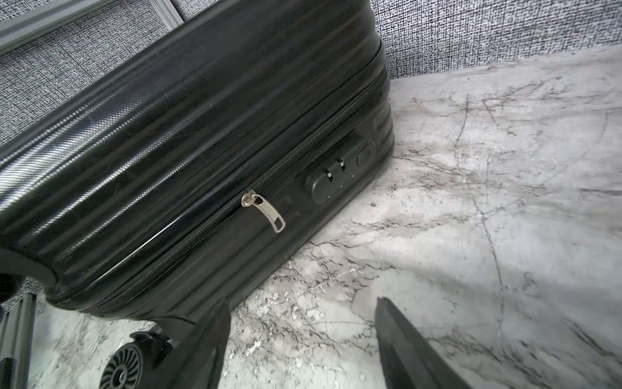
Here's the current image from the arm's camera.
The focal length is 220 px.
Lining up the fingers on the black zipper track seen at [319, 134] means moving them 12 mm to the right and 45 mm up.
Lining up the fingers on the combination lock seen at [337, 171] means moving them 30 mm to the right and 9 mm up.
